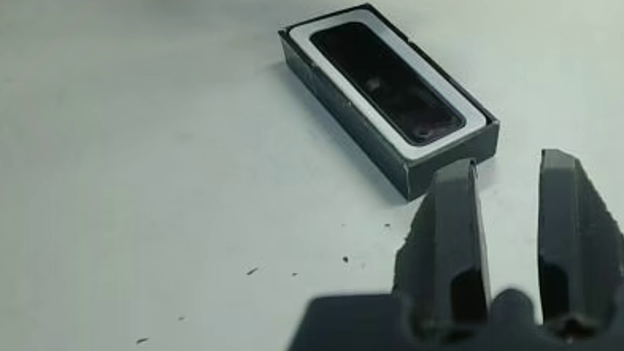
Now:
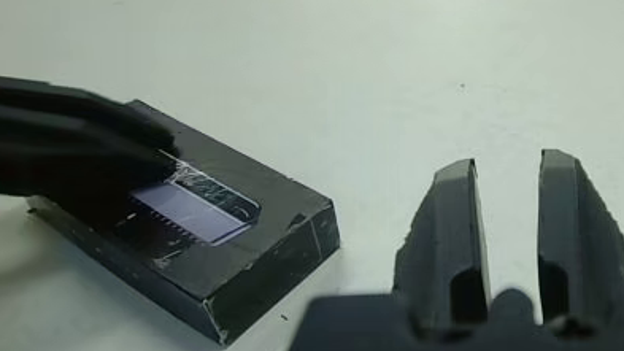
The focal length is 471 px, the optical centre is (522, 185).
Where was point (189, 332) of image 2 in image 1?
[389, 187]
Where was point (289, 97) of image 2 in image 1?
[480, 15]
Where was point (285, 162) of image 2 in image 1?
[469, 72]
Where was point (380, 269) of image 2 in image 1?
[531, 181]
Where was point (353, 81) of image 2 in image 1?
[535, 12]
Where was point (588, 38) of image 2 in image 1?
out of view
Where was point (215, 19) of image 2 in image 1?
out of view
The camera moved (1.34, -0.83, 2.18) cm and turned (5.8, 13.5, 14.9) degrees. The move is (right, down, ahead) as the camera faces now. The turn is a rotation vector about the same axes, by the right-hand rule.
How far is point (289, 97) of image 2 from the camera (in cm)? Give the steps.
Same point in image 1: (480, 15)
Lens distortion: small
Without the rotation = (480, 15) rotated by (-5.8, -13.5, -14.9) degrees = (329, 90)
Shift in x = 329 - 289 = 40 px
Pixels from centre = 329 - 522 = -193 px
Depth = (focal length * move right - pixels from centre * move ahead) / shift = (471 * 1.34 - (-193) * 2.18) / 40 = (631.14 - (-420.74)) / 40 = 1051.88 / 40 = 26.3 cm
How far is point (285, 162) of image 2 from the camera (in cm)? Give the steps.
Same point in image 1: (469, 72)
Lens distortion: small
Without the rotation = (469, 72) rotated by (-5.8, -13.5, -14.9) degrees = (331, 149)
Shift in x = 331 - 285 = 46 px
Pixels from centre = 331 - 522 = -191 px
Depth = (focal length * move right - pixels from centre * move ahead) / shift = (471 * 1.34 - (-191) * 2.18) / 46 = (631.14 - (-416.38)) / 46 = 1047.52 / 46 = 22.8 cm
